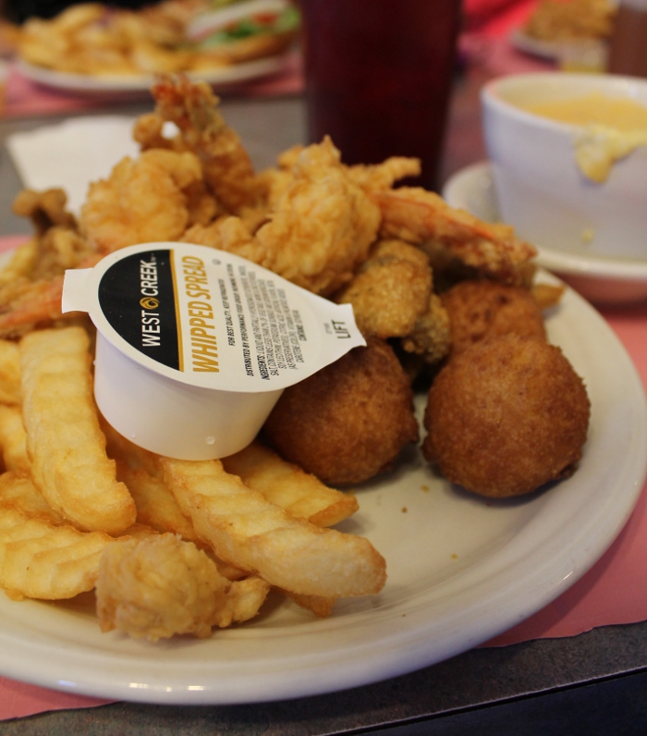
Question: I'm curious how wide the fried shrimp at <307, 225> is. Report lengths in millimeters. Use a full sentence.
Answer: The true width of the fried shrimp at <307, 225> is 34 mm.

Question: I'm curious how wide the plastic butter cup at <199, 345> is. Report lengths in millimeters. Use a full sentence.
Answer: The true width of the plastic butter cup at <199, 345> is 46 mm.

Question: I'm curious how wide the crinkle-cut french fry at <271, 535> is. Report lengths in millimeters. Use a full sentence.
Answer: The true width of the crinkle-cut french fry at <271, 535> is 13 mm.

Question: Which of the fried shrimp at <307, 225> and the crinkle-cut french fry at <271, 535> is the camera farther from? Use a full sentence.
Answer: Comparing the crinkle-cut french fry at <271, 535> and the fried shrimp at <307, 225>, the more distant object is the fried shrimp.

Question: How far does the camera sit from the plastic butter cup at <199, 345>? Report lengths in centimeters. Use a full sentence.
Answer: The plastic butter cup at <199, 345> appears at a camera distance of 20.1 cm.

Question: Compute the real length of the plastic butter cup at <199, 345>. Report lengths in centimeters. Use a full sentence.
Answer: The true length of the plastic butter cup at <199, 345>, not its pixel size, is 6.7 cm.

